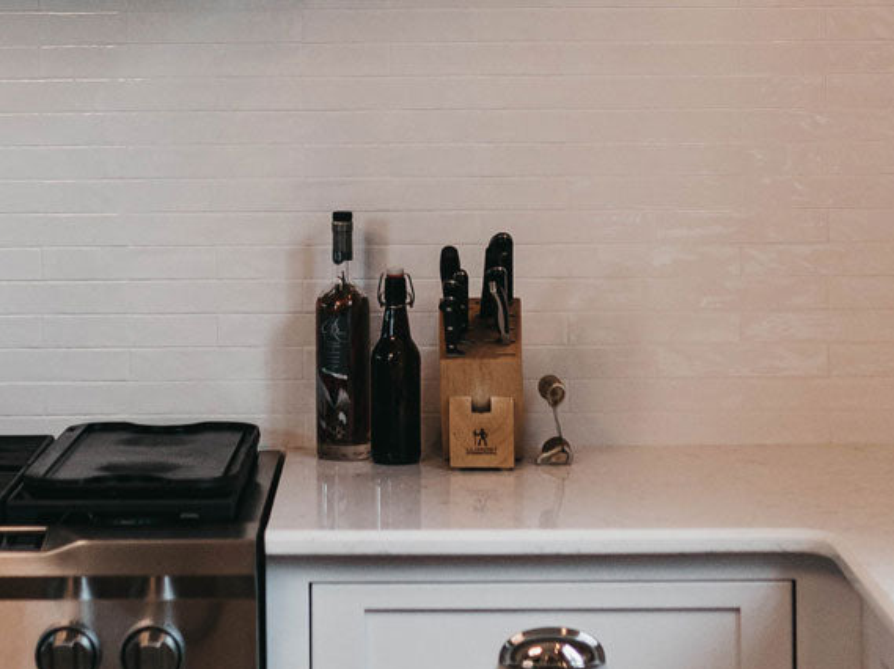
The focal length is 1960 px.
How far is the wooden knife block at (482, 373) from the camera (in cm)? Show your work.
Endpoints: (479, 298), (484, 469)
True size ≈ 24.0 cm
Apparent size = √((484 − 479)² + (469 − 298)²) = 171 px
Distance from the camera = focal length × true size / apparent size = 1960 × 24.0 / 171 = 275.1 cm
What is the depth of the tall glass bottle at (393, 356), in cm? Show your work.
Endpoints: (397, 270), (396, 465)
True size ≈ 27.6 cm
Apparent size = √((397 − 396)² + (465 − 270)²) = 195 px
Distance from the camera = focal length × true size / apparent size = 1960 × 27.6 / 195 = 277.4 cm
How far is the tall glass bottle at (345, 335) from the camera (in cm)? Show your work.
Endpoints: (342, 210), (342, 461)
True size ≈ 35.9 cm
Apparent size = 461 − 210 = 251 px
Distance from the camera = focal length × true size / apparent size = 1960 × 35.9 / 251 = 280.3 cm
